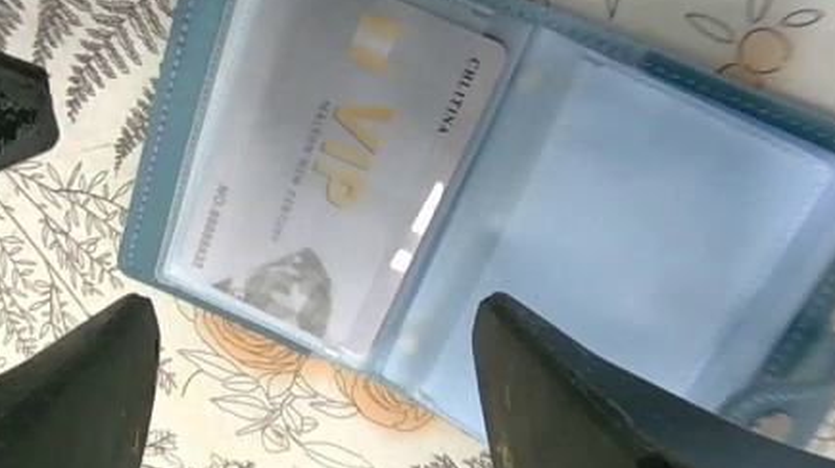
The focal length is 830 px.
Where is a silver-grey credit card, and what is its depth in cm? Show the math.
Location: (354, 77)
Endpoints: (205, 108), (434, 207)
Size in the image = sqrt((434 - 205)^2 + (207 - 108)^2) = 249 px
Physical size ≈ 5.8 cm
Depth = focal length * physical size / size in the image = 830 * 5.8 / 249 = 19.3 cm
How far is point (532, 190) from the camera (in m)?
0.183
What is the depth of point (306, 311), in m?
0.208
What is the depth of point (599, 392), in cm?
9.6
